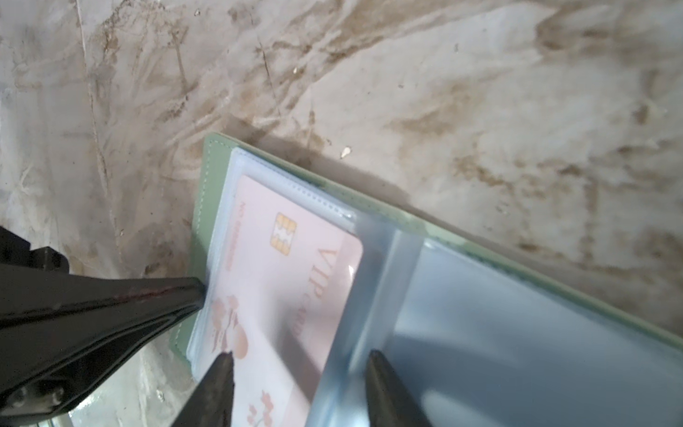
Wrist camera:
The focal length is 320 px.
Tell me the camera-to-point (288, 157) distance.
117mm

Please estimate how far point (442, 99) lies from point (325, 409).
93mm

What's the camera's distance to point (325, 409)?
101mm

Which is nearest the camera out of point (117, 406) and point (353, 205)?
Point (353, 205)

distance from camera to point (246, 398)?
114mm

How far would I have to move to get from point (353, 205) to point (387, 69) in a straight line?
41mm

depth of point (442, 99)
92mm

